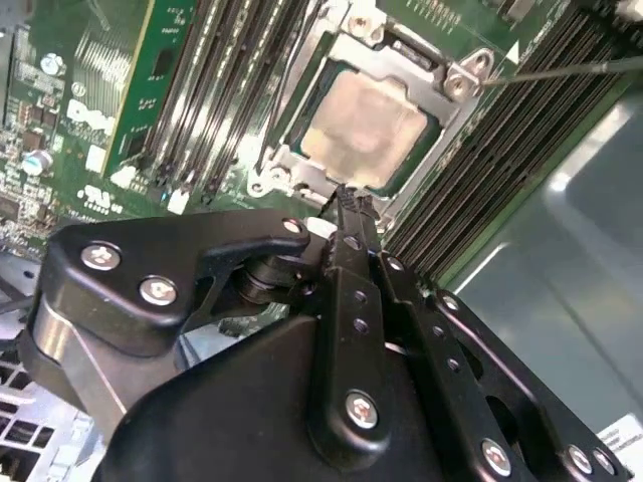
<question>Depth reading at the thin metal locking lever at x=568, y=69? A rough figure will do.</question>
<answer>16 centimetres.</answer>
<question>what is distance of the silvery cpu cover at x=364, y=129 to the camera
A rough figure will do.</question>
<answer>16 centimetres.</answer>
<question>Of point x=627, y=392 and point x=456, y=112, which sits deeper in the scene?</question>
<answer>Point x=456, y=112.</answer>
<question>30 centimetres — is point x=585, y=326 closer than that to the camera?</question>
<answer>Yes.</answer>
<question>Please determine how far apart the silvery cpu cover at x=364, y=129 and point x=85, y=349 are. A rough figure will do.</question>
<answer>13 centimetres.</answer>
